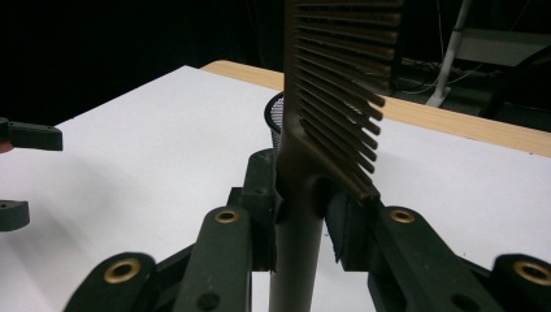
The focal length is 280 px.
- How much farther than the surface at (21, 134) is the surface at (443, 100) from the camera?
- 130.3 centimetres.
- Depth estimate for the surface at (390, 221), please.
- 6.8 centimetres.
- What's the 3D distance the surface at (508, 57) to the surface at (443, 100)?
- 34.2 centimetres.
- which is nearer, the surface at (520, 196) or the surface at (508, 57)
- The surface at (520, 196).
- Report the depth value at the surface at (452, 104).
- 152.7 centimetres.
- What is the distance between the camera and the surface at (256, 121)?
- 41.8 centimetres.
